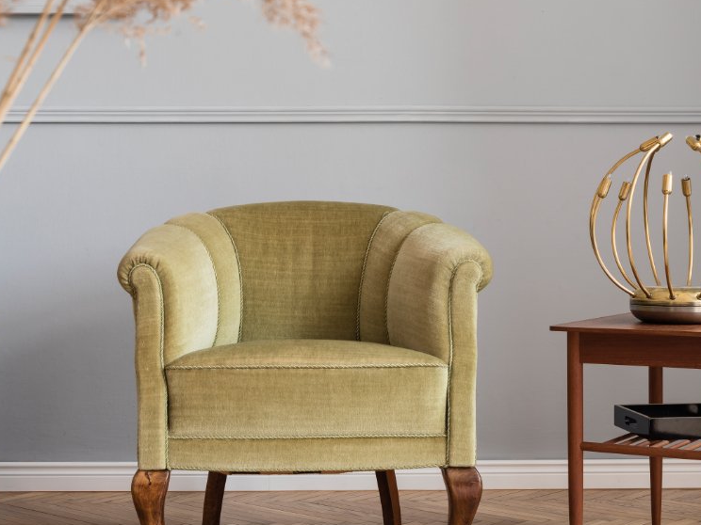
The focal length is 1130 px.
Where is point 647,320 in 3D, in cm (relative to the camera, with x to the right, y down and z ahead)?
(60, 12, 233)

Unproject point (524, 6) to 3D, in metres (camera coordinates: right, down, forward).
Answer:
(0.48, -0.71, 3.15)

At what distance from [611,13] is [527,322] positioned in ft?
2.91

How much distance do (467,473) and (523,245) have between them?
1.12 m

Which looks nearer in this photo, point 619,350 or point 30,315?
point 619,350

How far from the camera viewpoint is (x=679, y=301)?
2.29 metres

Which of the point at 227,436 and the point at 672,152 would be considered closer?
the point at 227,436

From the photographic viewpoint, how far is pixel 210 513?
2.55m

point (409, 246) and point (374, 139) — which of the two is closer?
point (409, 246)

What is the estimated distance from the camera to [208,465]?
7.05 feet

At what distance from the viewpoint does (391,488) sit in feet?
8.31

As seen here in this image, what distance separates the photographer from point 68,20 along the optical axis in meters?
3.07

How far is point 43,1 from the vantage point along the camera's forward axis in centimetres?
301

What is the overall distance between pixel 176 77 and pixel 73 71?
11.1 inches

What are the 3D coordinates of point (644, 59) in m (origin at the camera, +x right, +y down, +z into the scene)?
(0.81, -0.56, 3.17)

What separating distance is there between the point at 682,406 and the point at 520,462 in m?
0.72

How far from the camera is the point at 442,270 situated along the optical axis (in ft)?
7.28

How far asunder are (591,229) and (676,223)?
101 centimetres

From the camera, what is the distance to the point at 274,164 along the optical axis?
10.3 feet

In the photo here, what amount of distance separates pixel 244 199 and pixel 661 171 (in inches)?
45.7

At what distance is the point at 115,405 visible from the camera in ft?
10.3
